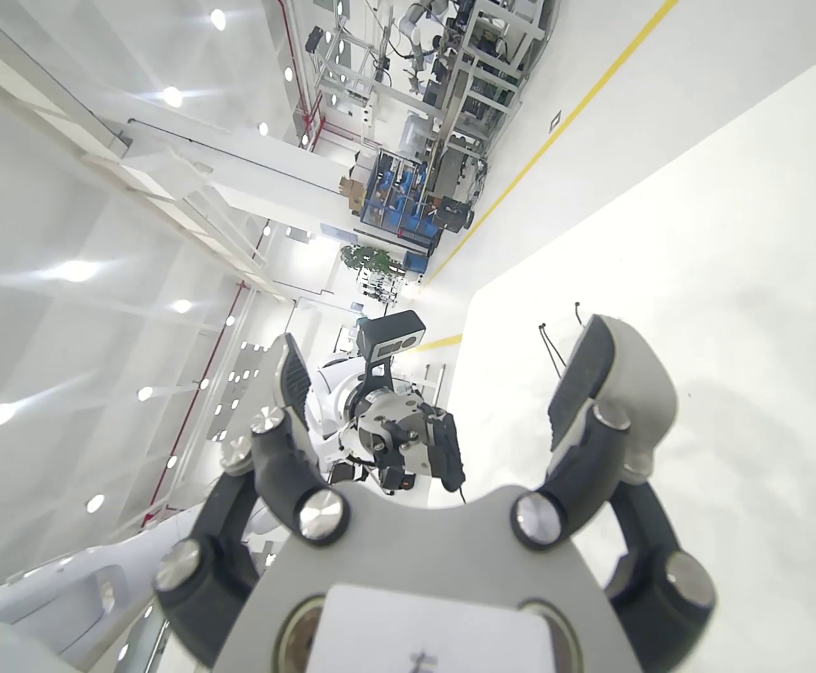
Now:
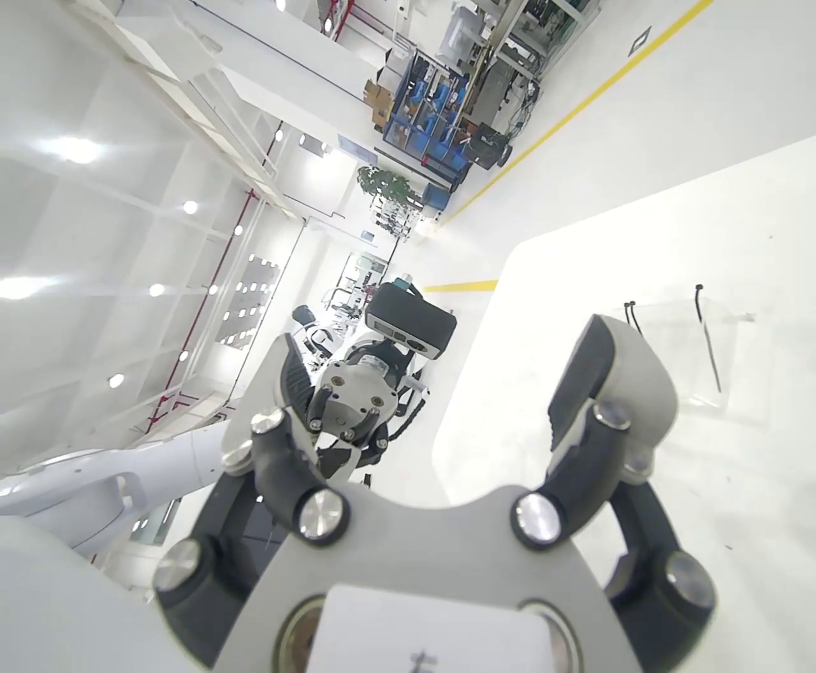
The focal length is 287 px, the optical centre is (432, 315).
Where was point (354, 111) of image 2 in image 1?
[332, 202]
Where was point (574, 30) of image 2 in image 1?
[505, 119]
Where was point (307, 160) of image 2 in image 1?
[294, 248]
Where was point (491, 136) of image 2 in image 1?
[454, 206]
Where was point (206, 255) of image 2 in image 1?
[198, 349]
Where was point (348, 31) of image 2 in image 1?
[322, 142]
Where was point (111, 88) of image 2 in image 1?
[110, 213]
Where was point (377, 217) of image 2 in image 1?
[364, 287]
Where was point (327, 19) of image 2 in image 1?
[304, 135]
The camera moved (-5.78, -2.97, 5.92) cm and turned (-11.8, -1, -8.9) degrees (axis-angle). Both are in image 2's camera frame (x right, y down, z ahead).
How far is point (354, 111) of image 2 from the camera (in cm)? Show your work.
In image 1: (332, 202)
Lens distortion: small
With the camera's turn undone = (332, 202) rotated by (11.8, 1, 8.9) degrees = (352, 111)
Disparity in x = 352 - 354 = -2 px, too small to triangulate
Depth: about 447.2 cm
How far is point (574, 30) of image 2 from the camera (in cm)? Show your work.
In image 1: (505, 119)
Lens distortion: small
With the camera's turn undone = (505, 119) rotated by (11.8, 1, 8.9) degrees = (565, 33)
Disparity in x = 565 - 574 = -9 px, too small to triangulate
Depth: about 284.0 cm
